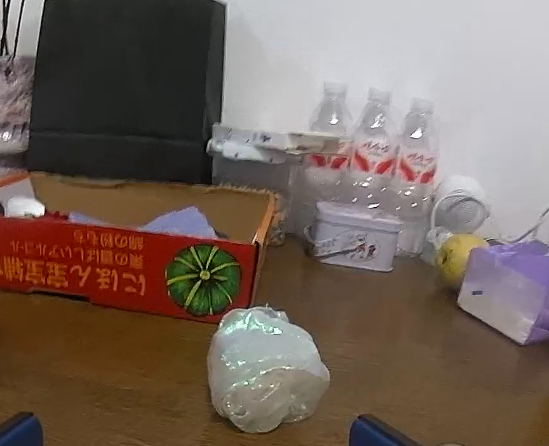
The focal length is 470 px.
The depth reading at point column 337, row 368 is 32 cm.
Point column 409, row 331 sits 40 cm from the camera.
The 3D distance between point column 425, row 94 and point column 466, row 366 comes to 42 cm.
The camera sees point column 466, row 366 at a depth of 35 cm.
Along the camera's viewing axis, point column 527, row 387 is 33 cm out.
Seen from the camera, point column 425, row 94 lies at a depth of 64 cm.
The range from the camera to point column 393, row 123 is 65 cm.
